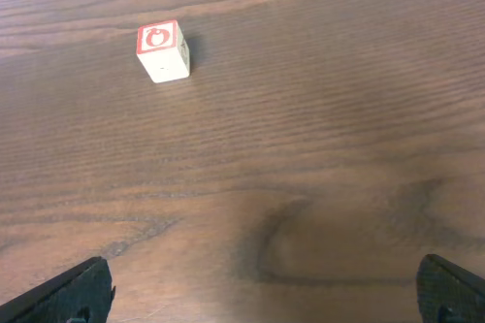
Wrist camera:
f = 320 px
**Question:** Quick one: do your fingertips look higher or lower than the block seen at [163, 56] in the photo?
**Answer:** lower

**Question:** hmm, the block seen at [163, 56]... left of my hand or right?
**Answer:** left

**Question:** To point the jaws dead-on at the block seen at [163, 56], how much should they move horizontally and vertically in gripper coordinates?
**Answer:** left by 2.8 inches, up by 1.9 inches

